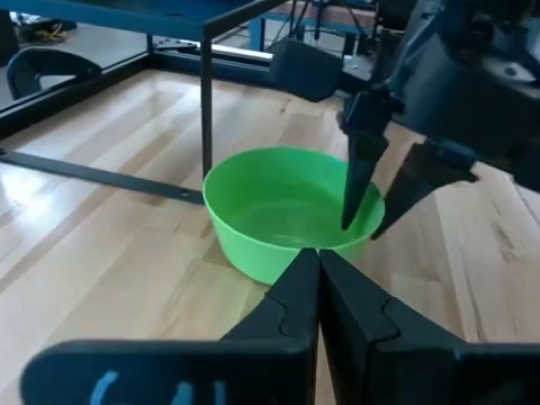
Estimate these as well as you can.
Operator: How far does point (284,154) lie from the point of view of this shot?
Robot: 269 millimetres.
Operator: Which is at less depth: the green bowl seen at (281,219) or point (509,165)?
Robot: Point (509,165).
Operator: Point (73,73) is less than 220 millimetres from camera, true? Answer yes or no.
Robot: No.
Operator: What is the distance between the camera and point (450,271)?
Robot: 253 millimetres.
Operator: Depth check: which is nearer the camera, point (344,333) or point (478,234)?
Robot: Point (344,333).
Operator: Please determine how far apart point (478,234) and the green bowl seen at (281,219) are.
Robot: 166 millimetres.
